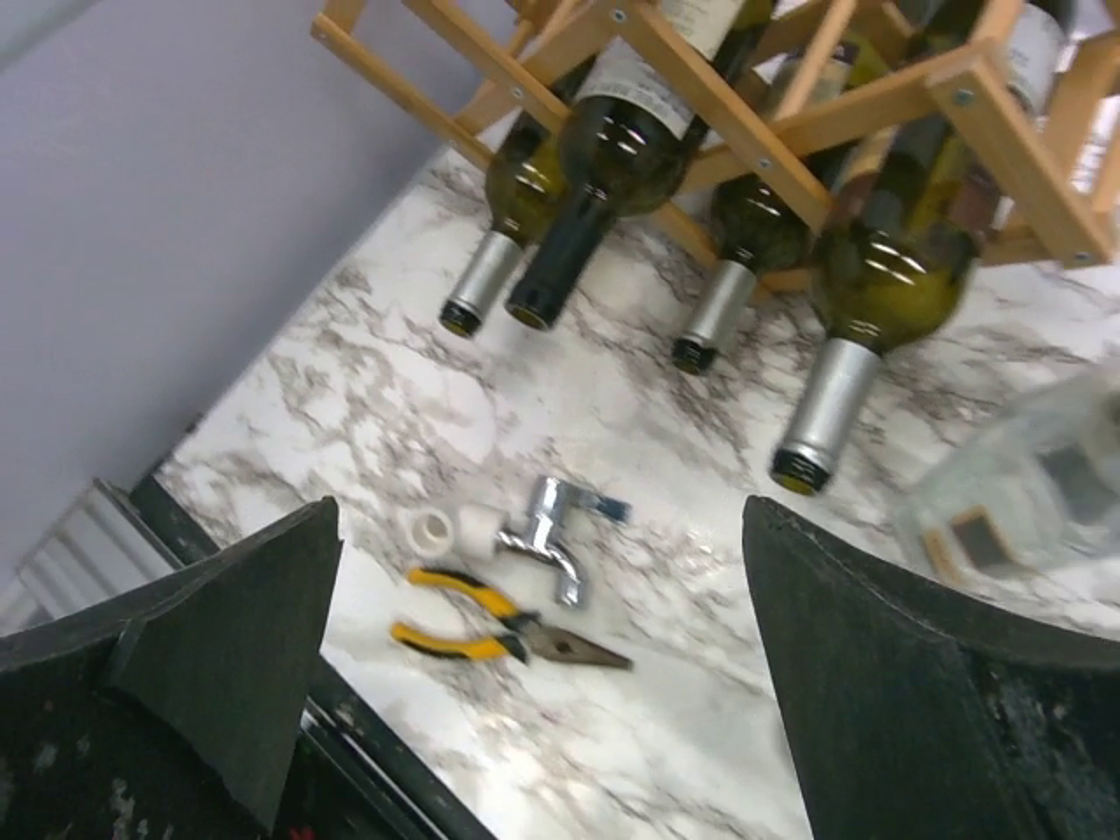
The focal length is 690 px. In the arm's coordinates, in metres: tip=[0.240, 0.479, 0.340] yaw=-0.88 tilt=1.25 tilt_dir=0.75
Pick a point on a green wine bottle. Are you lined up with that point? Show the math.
Green wine bottle: at (527, 184)
Spot straight below the gripper: (652, 632)
Gap right in the picture ≈ -0.057 m
Gap up in the picture ≈ 0.274 m
Picture right, in the arm's axes = (cos(yaw), sin(yaw)) = (cos(-0.88), sin(-0.88)) = (0.637, -0.771)
Picture up, in the arm's axes = (-sin(yaw), cos(yaw)) = (0.771, 0.637)
Move = gap right · picture right + gap up · picture up = -0.057 · (0.637, -0.771) + 0.274 · (0.771, 0.637) = (0.175, 0.218) m
Target = tip + move = (0.240, 0.479) + (0.175, 0.218) = (0.415, 0.697) m
Length of the move = √(0.175² + 0.218²) = 0.280 m
Lined up (within 0.02 m)? 0.280 ≥ 0.02, so no
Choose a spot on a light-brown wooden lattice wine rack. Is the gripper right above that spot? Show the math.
Light-brown wooden lattice wine rack: at (1059, 223)
Spot straight below the gripper: (652, 632)
Gap right in the picture ≈ 0.202 m
Gap up in the picture ≈ 0.151 m
Picture right, in the arm's axes = (cos(yaw), sin(yaw)) = (cos(-0.88), sin(-0.88)) = (0.637, -0.771)
Picture up, in the arm's axes = (-sin(yaw), cos(yaw)) = (0.771, 0.637)
Move = gap right · picture right + gap up · picture up = 0.202 · (0.637, -0.771) + 0.151 · (0.771, 0.637) = (0.245, -0.060) m
Target = tip + move = (0.240, 0.479) + (0.245, -0.060) = (0.485, 0.419) m
Length of the move = √(0.245² + (-0.060)²) = 0.252 m
Lined up (within 0.02 m)? 0.252 ≥ 0.02, so no
